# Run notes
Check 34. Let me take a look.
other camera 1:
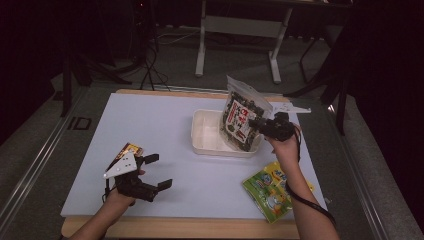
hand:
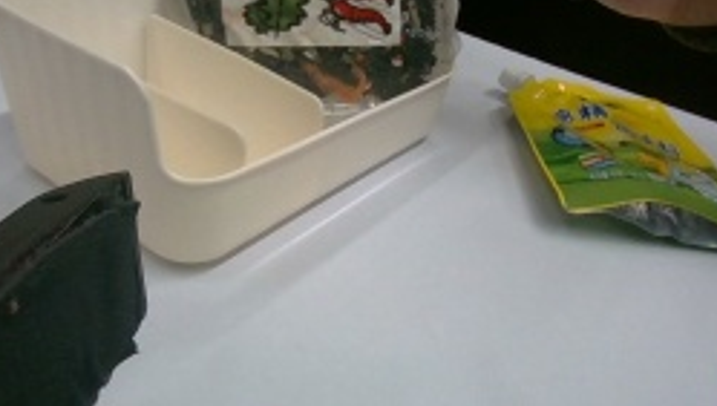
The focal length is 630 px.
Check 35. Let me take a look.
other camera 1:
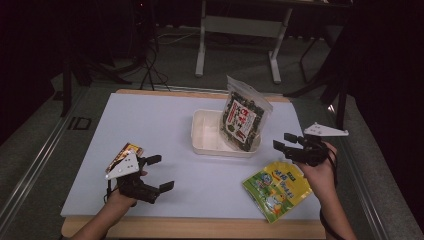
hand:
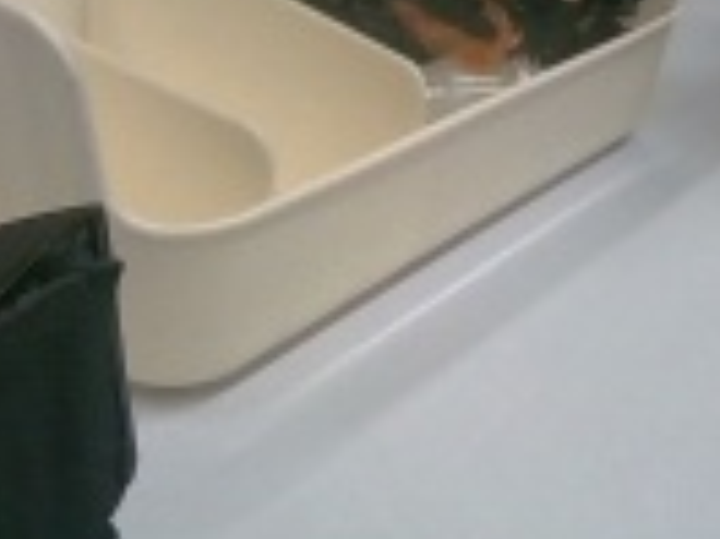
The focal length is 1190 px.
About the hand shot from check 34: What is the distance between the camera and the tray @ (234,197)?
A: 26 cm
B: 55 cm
A
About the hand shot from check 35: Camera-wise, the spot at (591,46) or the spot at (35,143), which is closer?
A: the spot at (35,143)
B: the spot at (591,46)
A
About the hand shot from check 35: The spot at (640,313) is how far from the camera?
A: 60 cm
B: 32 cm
B
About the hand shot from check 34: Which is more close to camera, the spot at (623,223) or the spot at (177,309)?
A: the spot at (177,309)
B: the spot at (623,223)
A
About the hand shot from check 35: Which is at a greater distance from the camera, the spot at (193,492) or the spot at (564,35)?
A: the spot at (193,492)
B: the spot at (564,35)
B
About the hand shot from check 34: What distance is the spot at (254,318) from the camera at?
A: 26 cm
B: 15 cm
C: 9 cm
A
